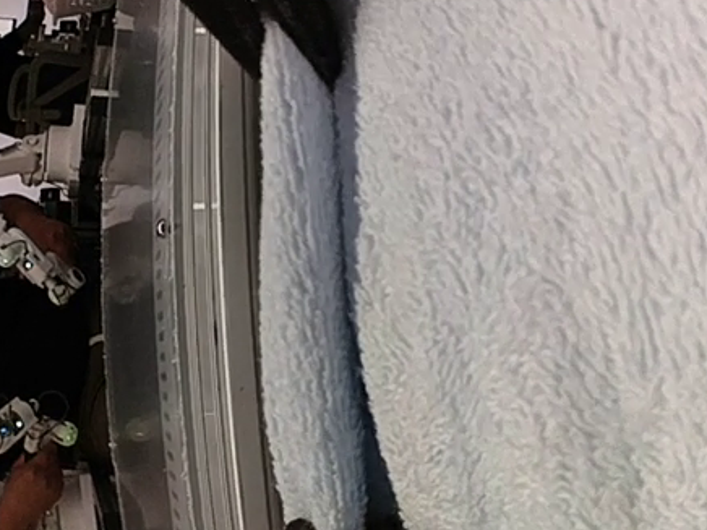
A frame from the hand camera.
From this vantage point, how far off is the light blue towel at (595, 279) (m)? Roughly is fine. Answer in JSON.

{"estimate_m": 0.05}

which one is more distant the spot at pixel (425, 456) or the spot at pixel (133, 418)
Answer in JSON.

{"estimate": "spot at pixel (133, 418)"}

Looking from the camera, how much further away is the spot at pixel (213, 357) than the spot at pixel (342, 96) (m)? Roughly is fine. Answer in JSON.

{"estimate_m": 0.11}

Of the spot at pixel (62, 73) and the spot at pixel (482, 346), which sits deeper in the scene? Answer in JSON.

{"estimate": "spot at pixel (62, 73)"}

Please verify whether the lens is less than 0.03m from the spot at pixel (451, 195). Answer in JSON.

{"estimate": false}

